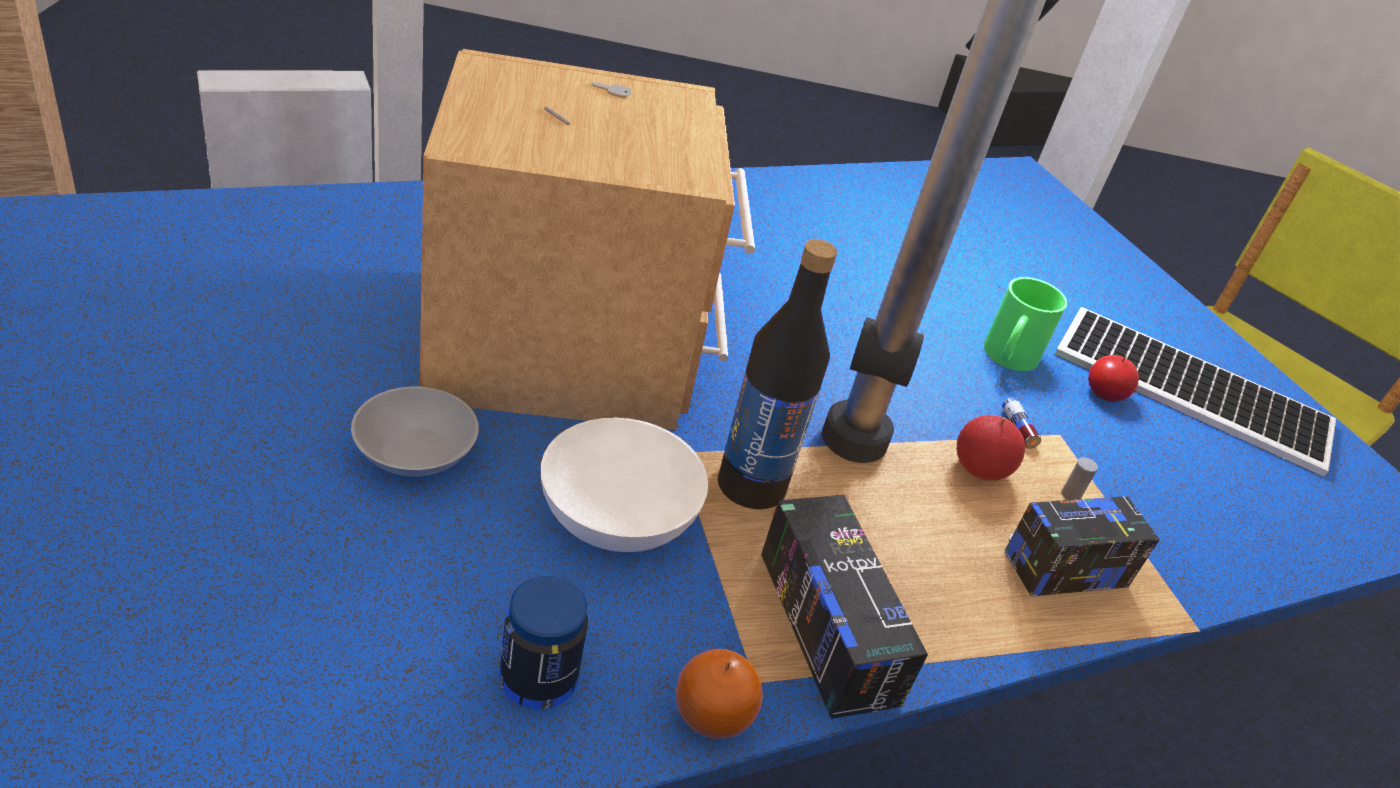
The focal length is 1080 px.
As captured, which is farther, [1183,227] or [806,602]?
[1183,227]

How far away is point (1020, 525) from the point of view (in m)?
1.121

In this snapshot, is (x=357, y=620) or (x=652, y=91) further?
(x=652, y=91)

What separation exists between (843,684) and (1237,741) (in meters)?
1.521

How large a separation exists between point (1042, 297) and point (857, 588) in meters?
0.629

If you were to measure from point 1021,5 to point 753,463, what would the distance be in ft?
1.604

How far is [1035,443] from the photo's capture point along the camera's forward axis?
128.8cm

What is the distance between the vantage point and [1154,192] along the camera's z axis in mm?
3927

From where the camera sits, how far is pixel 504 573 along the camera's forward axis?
39.79 inches

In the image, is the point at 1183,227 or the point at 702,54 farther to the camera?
the point at 702,54

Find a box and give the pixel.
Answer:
[841, 606]

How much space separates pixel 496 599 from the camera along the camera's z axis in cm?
98.6

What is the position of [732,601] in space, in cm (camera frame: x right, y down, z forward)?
(3.1, 19.8, 103.3)

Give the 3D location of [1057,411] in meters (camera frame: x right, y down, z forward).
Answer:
(0.451, 0.022, 1.364)

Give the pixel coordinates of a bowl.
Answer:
(623, 483)

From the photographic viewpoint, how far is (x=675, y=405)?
1.184m

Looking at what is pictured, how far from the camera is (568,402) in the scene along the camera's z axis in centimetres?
117.6

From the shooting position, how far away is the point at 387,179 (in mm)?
2493

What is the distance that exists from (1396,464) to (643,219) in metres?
2.678
